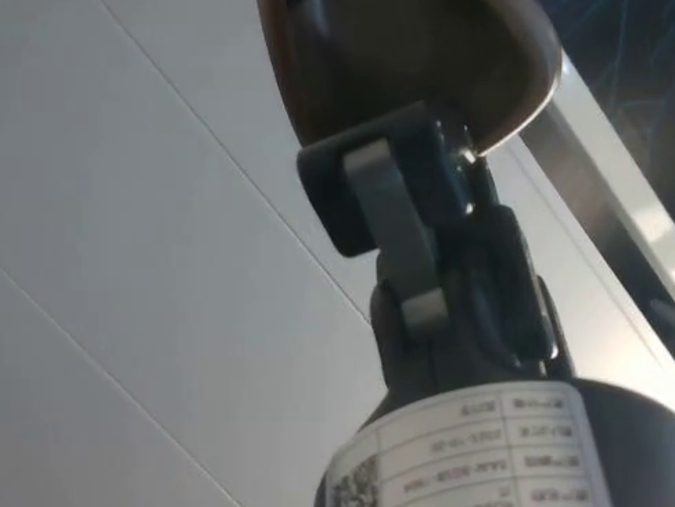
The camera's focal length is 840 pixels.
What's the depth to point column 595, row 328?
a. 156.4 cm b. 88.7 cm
a
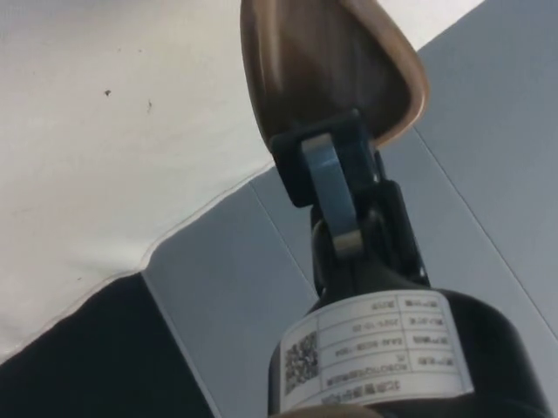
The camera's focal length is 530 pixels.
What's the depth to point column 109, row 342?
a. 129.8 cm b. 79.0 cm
a
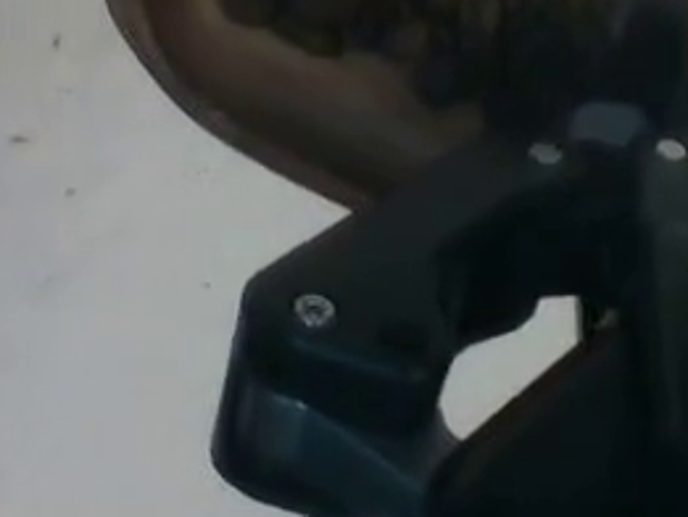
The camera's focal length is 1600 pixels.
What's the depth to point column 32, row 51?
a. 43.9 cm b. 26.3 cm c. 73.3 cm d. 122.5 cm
a
